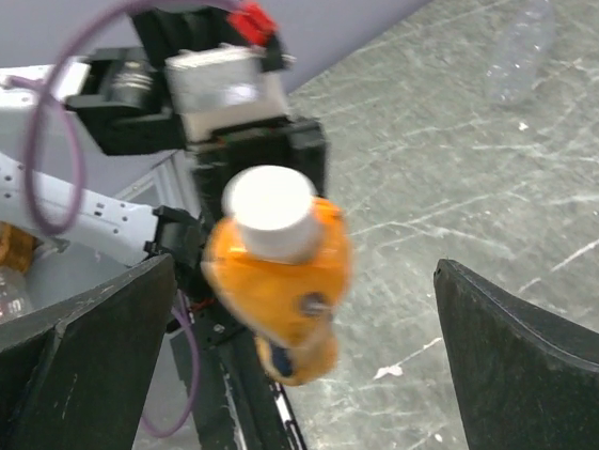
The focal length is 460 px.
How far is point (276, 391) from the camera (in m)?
0.556
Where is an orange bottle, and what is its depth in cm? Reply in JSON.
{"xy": [276, 265], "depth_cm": 18.1}
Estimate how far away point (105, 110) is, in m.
0.326
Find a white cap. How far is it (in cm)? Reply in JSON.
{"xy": [269, 192], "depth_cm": 17.1}
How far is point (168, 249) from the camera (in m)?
0.551
